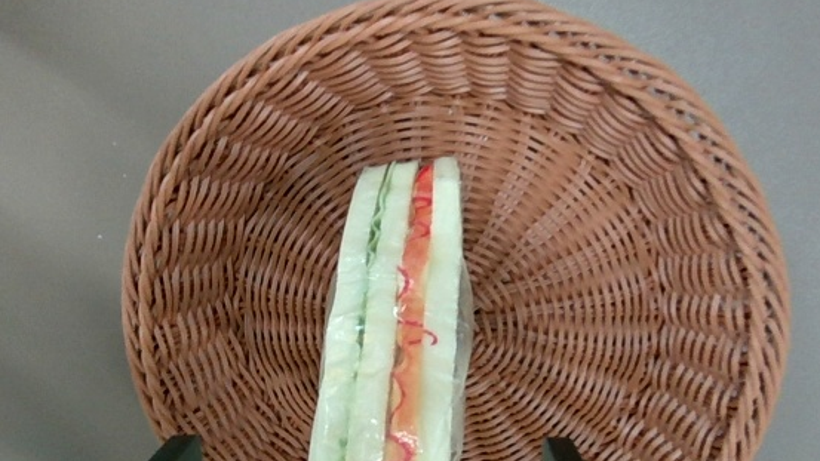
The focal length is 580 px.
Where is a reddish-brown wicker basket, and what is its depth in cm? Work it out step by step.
Position in the image: (230, 208)
Edges: (146, 413), (755, 181)
Span in the image = √((755 - 146)² + (413 - 181)²) = 652 px
Real span ≈ 29.0 cm
Depth = focal length · real span / span in the image = 580 · 29.0 / 652 = 25.8 cm
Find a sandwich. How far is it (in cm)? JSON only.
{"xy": [392, 349], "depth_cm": 21.3}
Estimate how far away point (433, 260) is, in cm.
23.0
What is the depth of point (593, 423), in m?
0.298
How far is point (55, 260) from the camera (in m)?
0.324
